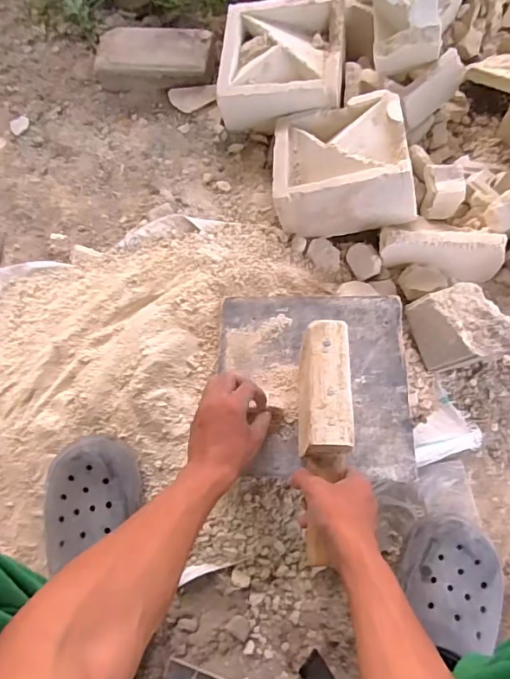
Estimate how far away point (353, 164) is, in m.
0.74
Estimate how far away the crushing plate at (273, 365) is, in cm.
64.2
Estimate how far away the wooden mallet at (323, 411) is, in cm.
52.6
